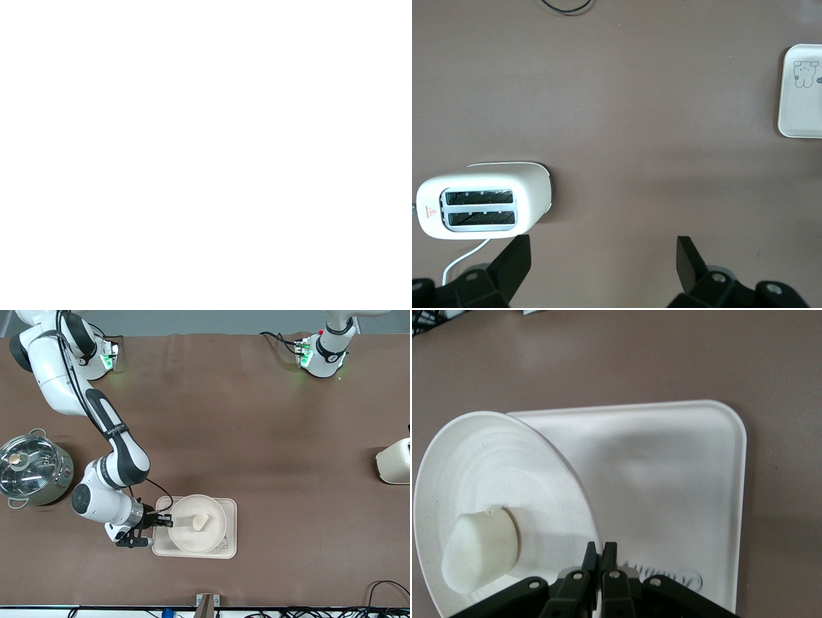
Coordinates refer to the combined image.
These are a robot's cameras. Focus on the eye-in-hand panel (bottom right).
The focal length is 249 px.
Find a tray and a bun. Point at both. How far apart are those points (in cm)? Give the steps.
Tray: pixel (682, 478), depth ≈ 23.2 cm
Bun: pixel (479, 551), depth ≈ 17.7 cm
Offset across the image ≈ 16.7 cm
Depth offset = 23.2 - 17.7 = 5.5 cm
Straight-line distance = √(offset across the image² + depth offset²) = √(16.7² + 5.5²) = 17.6 cm
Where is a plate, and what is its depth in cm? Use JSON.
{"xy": [488, 464], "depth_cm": 20.7}
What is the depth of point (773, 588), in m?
0.208
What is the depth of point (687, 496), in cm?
23.1
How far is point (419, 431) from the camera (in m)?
0.463
